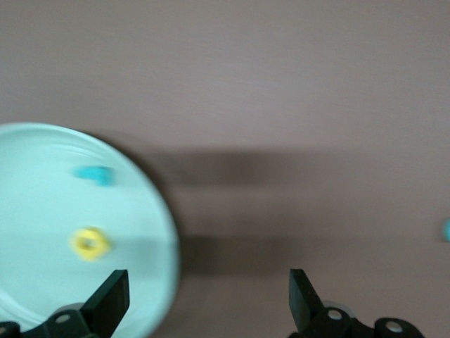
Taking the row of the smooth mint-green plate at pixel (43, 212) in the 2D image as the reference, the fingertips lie below it.
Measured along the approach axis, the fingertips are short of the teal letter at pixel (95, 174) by 5.5 centimeters.
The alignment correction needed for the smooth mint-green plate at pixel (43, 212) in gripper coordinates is 14.3 centimeters to the left and 2.3 centimeters up.
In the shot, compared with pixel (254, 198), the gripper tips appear lower.
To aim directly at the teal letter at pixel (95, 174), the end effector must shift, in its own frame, up.
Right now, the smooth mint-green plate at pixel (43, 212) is 15.7 centimeters from the gripper tips.
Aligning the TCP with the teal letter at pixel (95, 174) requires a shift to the left.
